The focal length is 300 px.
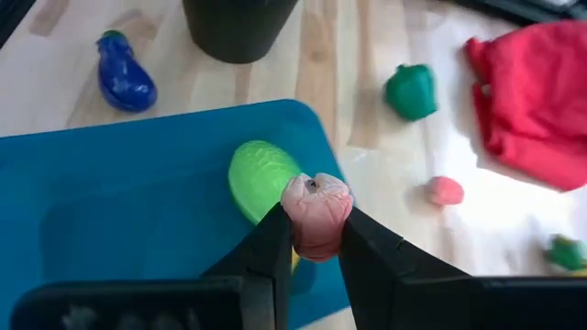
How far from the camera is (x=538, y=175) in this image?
31.9 cm

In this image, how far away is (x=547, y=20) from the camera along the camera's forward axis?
0.460 m

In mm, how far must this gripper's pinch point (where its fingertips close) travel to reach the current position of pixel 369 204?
156

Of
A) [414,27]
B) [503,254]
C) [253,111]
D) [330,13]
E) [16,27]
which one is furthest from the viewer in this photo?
[414,27]

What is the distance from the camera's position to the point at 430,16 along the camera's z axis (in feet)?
1.323

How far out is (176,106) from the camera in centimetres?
24.3

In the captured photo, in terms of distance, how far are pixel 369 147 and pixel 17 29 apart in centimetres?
30.4

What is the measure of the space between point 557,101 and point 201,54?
0.417 meters

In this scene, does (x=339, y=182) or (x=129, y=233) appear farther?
(x=129, y=233)

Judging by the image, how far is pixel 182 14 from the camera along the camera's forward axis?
0.287 metres

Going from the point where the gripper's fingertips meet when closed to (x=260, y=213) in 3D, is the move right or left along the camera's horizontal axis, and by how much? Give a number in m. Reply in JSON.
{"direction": "left", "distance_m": 0.030}

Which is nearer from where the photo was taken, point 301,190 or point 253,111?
point 301,190

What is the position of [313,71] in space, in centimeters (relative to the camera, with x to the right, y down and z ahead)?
(2.2, -9.4, 30.2)

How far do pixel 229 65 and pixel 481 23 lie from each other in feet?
1.266

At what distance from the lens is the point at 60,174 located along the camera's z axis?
17.5cm

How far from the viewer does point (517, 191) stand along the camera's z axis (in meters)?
0.309

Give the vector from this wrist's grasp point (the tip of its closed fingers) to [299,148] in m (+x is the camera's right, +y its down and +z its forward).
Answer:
(-0.005, -0.030, 0.097)

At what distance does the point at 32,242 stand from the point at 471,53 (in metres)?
0.470

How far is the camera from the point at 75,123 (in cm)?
21.5

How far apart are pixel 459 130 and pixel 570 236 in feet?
0.496

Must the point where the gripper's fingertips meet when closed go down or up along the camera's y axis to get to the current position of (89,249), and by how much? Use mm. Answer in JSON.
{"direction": "down", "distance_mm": 34}

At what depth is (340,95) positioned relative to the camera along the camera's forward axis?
298mm

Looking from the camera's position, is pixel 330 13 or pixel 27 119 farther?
pixel 330 13

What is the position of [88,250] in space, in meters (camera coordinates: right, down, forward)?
(-0.126, 0.053, 0.184)

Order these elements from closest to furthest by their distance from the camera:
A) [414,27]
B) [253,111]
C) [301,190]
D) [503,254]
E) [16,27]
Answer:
1. [301,190]
2. [253,111]
3. [16,27]
4. [503,254]
5. [414,27]

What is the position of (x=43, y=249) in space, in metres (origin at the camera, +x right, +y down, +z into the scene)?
(-0.148, 0.051, 0.177)

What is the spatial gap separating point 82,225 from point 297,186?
6.48 inches
